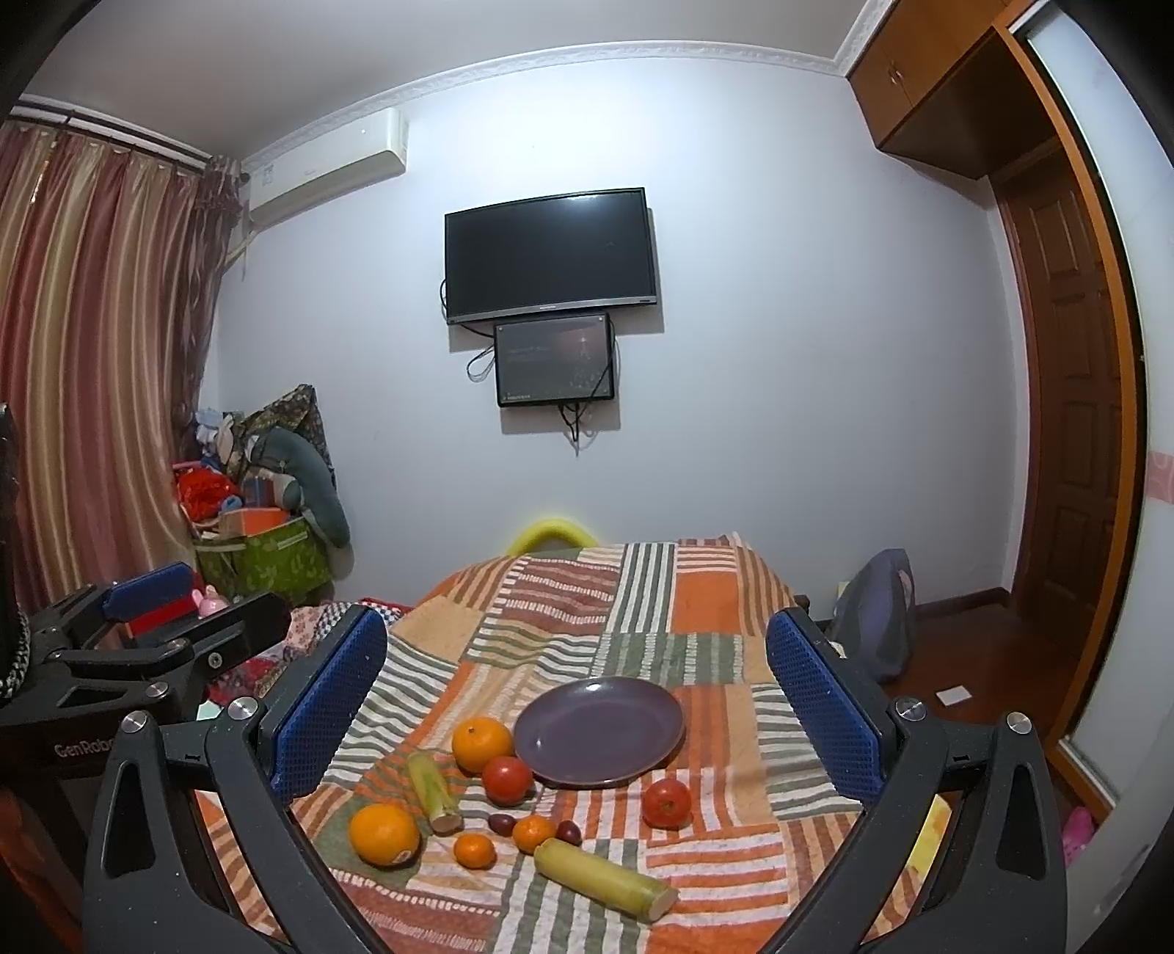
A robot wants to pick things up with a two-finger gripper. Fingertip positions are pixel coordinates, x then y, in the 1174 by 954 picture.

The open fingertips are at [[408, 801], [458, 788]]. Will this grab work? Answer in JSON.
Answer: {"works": true}

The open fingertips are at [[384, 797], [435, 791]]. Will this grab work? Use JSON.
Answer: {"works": false, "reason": "finger_hits_object"}

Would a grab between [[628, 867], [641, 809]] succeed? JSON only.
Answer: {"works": false, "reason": "finger_hits_object"}

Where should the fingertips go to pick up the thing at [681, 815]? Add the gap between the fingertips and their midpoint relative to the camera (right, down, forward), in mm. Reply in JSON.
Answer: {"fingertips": [[630, 807], [701, 808]], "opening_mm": 63, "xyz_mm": [81, 283, 321]}

